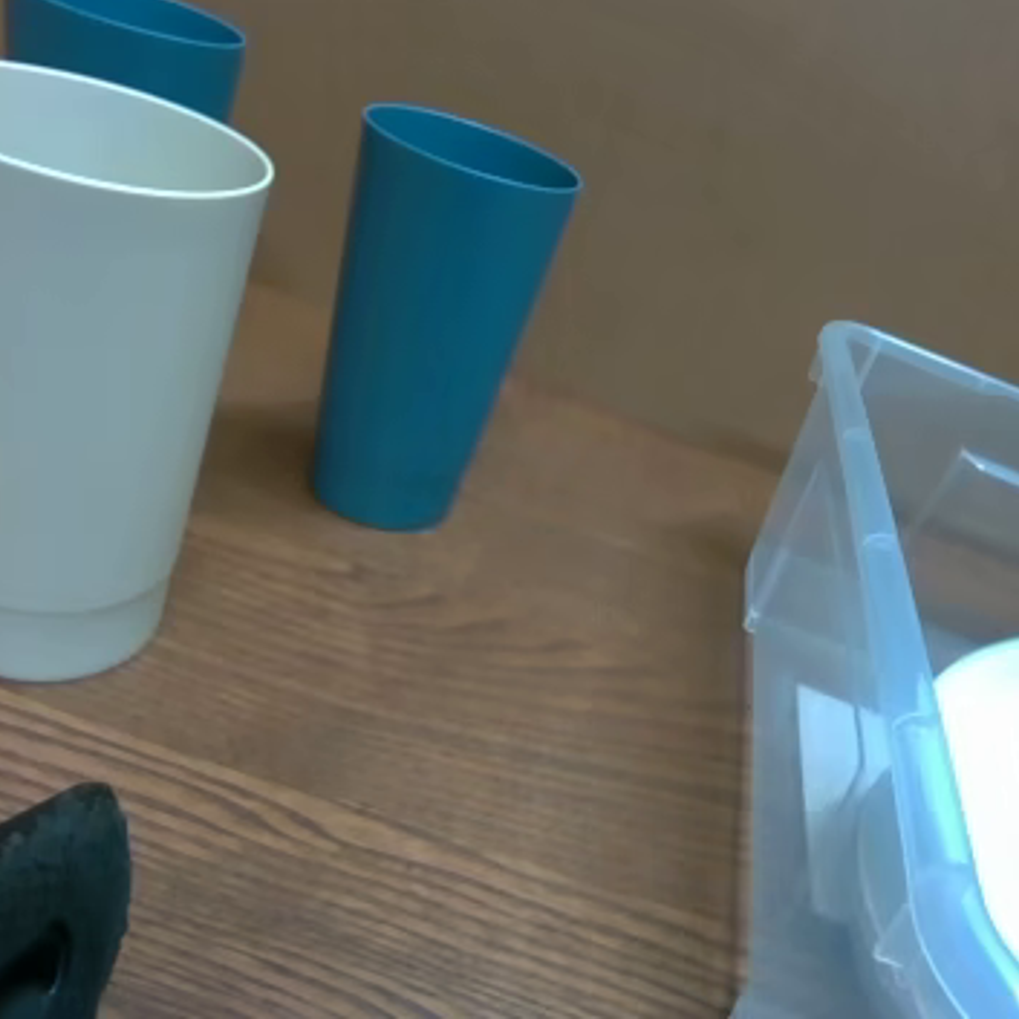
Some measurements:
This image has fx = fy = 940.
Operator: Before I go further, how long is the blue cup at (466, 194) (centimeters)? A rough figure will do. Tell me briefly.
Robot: Estimated 18 cm.
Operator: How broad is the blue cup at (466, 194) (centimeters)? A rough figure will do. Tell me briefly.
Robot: Probably around 7 cm.
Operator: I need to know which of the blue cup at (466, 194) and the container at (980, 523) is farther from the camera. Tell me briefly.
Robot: The container lies farther out.
